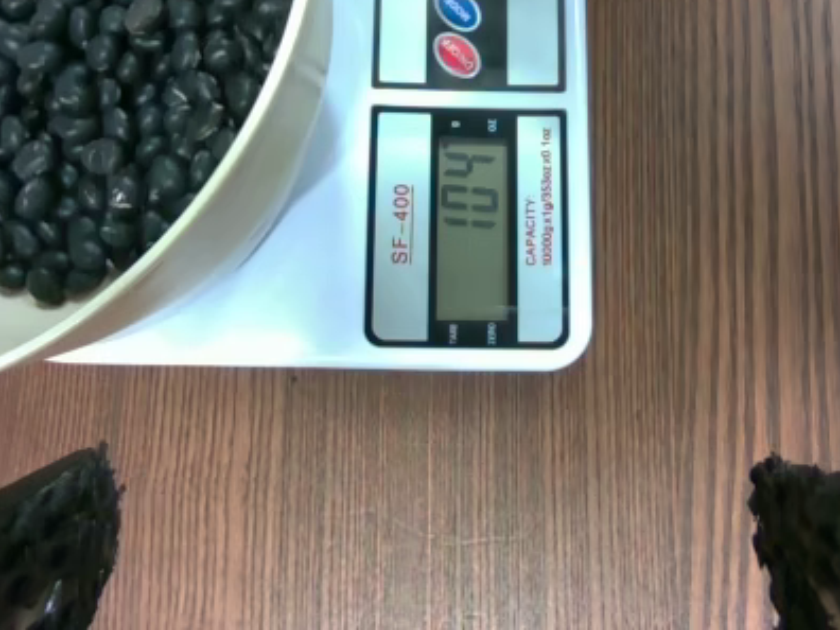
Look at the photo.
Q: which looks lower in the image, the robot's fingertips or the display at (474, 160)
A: The robot's fingertips
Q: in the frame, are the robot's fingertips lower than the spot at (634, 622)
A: No
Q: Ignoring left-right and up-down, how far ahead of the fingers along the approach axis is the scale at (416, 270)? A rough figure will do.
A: About 10 cm
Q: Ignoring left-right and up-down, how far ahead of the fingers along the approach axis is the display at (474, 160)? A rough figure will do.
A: About 12 cm
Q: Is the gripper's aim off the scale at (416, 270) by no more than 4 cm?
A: Yes
